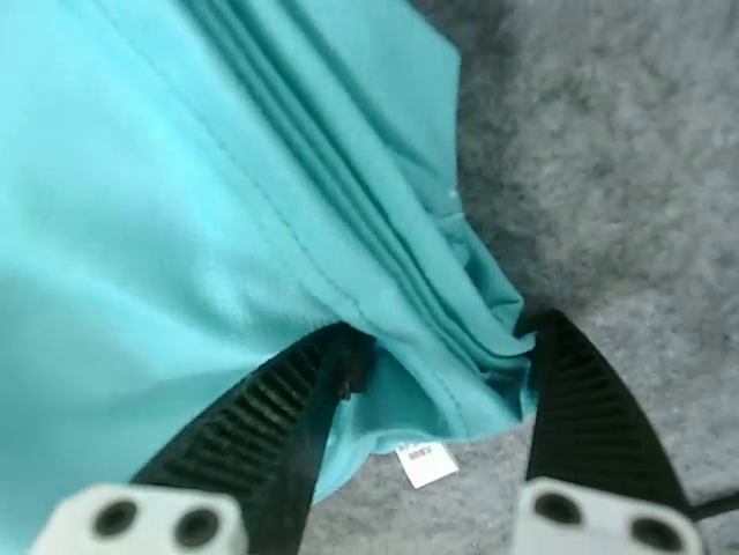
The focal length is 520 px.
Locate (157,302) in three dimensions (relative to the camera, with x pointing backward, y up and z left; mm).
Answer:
(-117, -7, 46)

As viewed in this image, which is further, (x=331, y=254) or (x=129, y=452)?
(x=129, y=452)

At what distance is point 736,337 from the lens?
0.372 feet

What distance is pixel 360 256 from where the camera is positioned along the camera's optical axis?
3.96 inches

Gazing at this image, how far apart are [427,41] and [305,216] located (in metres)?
0.037

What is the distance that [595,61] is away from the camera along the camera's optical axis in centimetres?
8.7

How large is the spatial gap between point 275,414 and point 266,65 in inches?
2.43

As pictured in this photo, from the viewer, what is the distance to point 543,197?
10.0 cm

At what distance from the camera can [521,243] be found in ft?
0.345

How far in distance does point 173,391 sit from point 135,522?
0.061 metres

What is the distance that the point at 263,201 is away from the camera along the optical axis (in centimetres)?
9.9

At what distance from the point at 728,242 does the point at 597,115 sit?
39 mm

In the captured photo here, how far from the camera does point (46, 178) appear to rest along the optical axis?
105mm

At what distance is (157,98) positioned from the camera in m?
0.094

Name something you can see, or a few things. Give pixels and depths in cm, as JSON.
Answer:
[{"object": "teal shirt", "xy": [173, 208], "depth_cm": 10.7}, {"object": "small white label", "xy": [422, 461], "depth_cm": 14.2}]

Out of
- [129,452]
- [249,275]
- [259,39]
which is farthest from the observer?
[129,452]

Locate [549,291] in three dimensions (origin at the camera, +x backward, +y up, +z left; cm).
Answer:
(-11.0, -0.5, -3.9)
